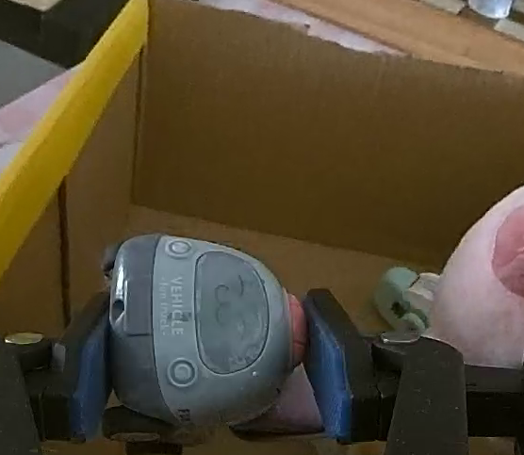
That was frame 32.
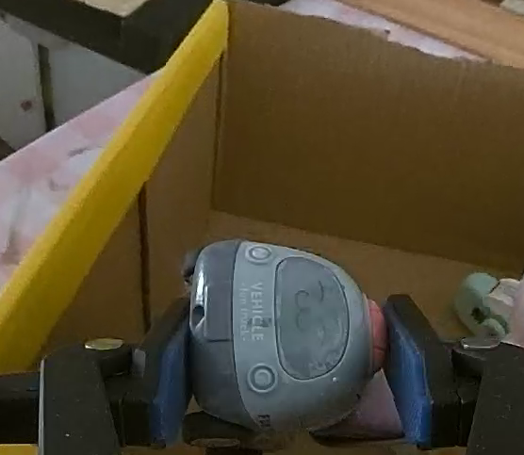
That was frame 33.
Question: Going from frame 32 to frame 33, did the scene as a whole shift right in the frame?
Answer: Yes.

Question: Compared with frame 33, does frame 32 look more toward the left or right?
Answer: Right.

